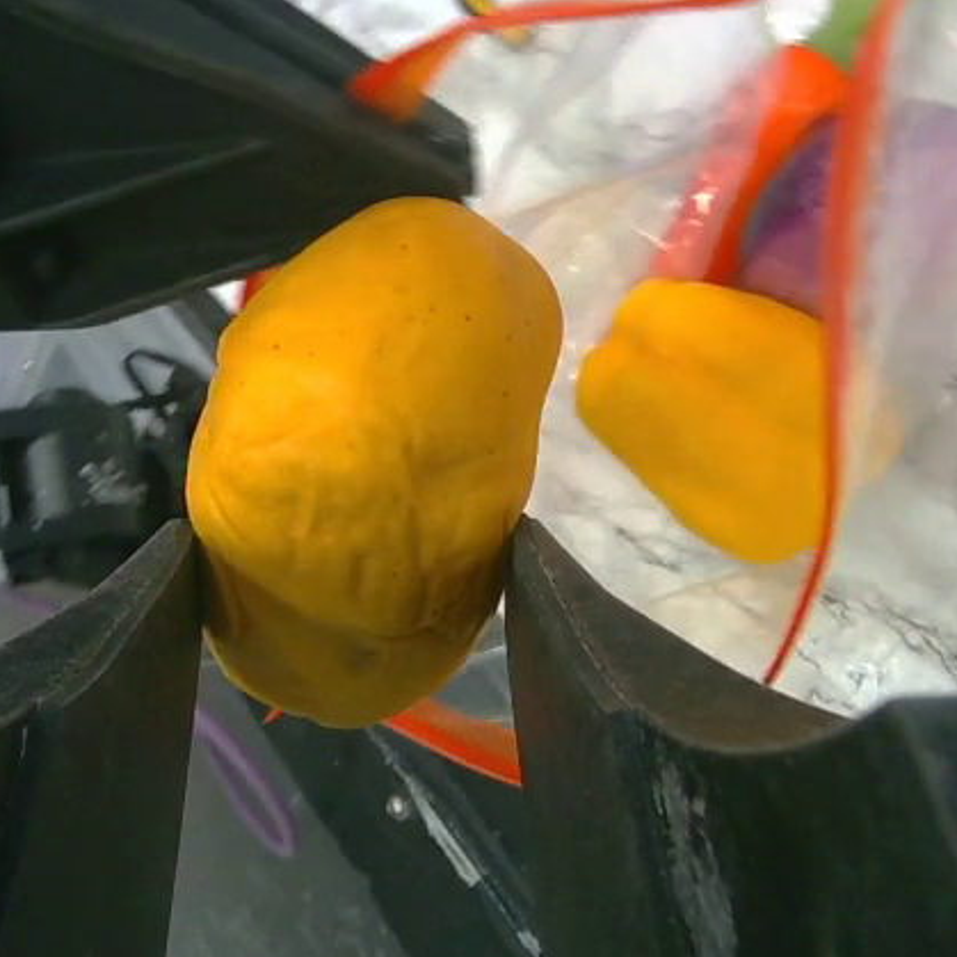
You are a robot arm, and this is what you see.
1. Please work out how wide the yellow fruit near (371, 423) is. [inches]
2 inches
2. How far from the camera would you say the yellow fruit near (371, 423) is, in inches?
5 inches
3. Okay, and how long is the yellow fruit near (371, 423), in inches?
3 inches
